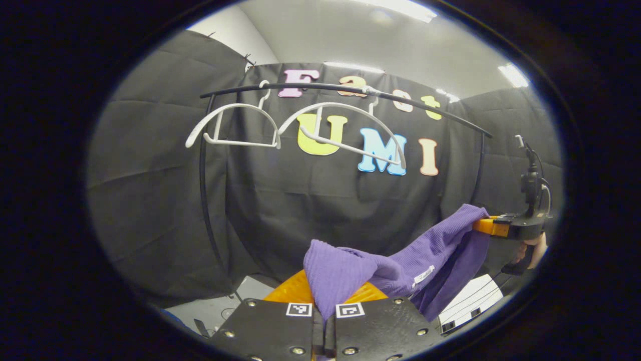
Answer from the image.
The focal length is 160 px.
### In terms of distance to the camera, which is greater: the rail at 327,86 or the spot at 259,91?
The spot at 259,91

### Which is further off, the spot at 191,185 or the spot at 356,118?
The spot at 356,118

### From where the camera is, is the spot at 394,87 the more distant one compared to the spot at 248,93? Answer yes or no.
Yes

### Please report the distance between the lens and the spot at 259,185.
89.0 cm

